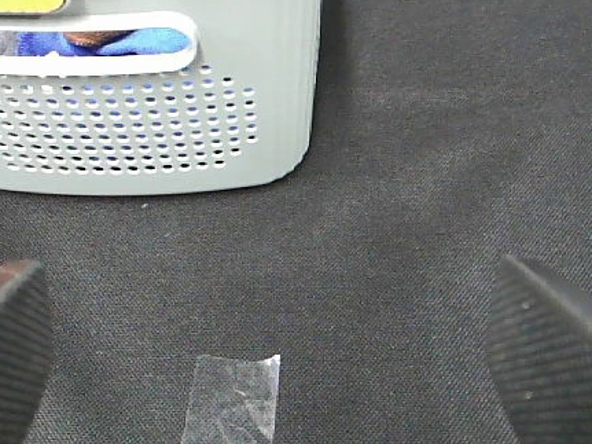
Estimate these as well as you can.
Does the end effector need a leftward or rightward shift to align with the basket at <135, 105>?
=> left
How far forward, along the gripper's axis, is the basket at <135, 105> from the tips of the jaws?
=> 237 millimeters
